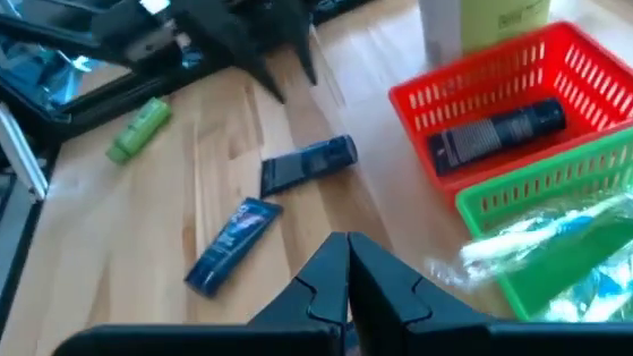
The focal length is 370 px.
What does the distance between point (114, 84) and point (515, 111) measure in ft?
1.780

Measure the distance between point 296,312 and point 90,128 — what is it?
593mm

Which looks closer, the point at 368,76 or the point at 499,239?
the point at 499,239

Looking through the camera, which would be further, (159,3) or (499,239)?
(159,3)

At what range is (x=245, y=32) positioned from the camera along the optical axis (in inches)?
8.46

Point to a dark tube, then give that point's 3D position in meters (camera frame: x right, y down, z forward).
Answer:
(499, 130), at (0.145, -0.037, 0.289)

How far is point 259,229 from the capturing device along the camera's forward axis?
0.329 meters

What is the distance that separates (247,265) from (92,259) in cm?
19.3

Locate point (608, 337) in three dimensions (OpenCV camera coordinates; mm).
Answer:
(28, 15, 34)

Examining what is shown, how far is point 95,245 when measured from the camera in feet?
1.315

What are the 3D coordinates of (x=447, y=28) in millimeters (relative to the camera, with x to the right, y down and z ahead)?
(109, -124, 305)

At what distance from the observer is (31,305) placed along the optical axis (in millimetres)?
380

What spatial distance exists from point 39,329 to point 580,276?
470 millimetres

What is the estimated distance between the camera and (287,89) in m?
0.449

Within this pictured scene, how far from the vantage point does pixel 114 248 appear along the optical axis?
0.388 metres

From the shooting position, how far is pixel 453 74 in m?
0.306

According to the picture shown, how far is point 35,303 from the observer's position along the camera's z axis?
380 mm

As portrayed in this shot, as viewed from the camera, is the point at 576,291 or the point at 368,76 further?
the point at 368,76
